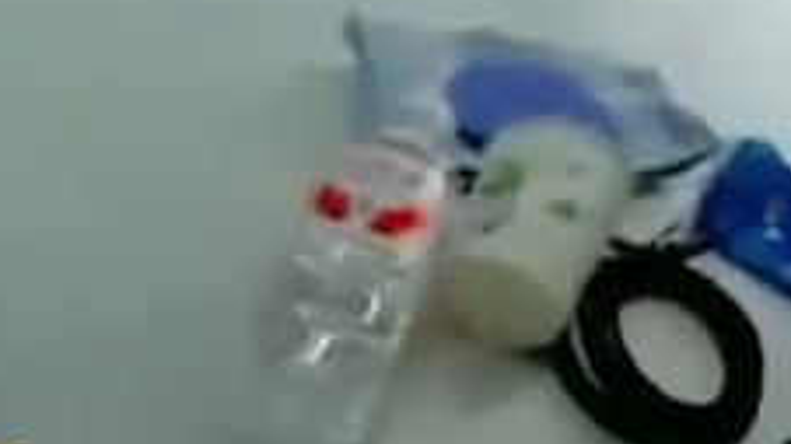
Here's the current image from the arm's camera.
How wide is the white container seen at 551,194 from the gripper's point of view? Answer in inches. 2.3 in
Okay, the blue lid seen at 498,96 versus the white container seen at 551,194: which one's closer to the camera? the white container
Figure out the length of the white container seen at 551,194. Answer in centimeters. 10.2 cm
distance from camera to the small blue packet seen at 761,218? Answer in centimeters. 39.4 cm
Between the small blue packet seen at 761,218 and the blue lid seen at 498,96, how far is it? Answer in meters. 0.173 m
